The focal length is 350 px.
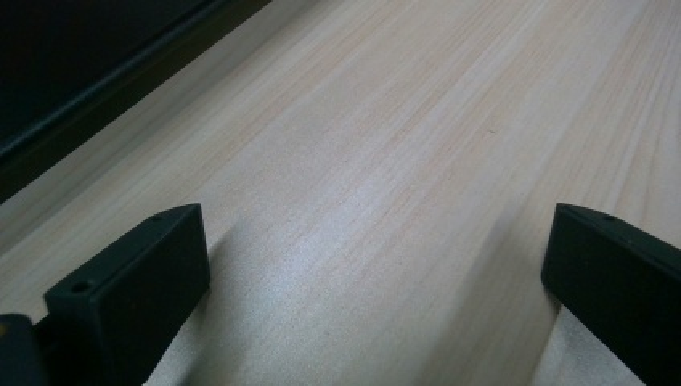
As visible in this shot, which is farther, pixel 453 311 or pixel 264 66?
pixel 264 66

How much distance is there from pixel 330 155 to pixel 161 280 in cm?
9.3

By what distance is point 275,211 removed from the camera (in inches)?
5.57

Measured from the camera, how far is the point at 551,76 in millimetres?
175

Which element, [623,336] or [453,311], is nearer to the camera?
[623,336]

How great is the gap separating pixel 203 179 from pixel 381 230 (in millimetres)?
78

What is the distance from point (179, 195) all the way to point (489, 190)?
0.412 ft

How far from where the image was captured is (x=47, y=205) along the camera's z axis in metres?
0.142

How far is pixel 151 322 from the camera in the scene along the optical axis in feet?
0.233

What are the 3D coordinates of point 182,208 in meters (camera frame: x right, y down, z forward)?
(-0.041, 0.004, 0.090)

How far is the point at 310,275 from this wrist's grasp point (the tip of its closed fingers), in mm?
36

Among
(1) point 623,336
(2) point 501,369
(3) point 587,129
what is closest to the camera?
(1) point 623,336

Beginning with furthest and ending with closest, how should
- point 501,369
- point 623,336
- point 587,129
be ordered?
point 587,129 → point 501,369 → point 623,336

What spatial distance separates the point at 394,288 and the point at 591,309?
6.1 centimetres

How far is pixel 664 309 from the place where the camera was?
0.067 m

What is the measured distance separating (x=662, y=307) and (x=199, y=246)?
103 mm

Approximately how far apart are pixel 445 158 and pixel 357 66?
6.5 cm

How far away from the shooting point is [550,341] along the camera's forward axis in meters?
0.122

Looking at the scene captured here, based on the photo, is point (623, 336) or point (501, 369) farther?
point (501, 369)

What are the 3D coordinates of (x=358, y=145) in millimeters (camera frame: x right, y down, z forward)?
(8, -21, 156)

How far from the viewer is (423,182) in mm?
148

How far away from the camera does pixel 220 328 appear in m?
0.107

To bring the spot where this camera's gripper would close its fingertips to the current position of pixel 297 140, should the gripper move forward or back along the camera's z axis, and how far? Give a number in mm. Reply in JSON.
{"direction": "forward", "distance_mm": 42}

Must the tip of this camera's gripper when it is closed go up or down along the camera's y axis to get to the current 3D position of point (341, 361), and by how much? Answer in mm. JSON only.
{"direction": "down", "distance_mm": 50}

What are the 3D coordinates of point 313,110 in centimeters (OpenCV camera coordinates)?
(-1.3, -3.9, 16.3)

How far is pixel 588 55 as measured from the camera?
0.182 metres

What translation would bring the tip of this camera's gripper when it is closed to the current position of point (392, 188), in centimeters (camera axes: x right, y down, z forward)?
(1.2, -0.9, 3.3)
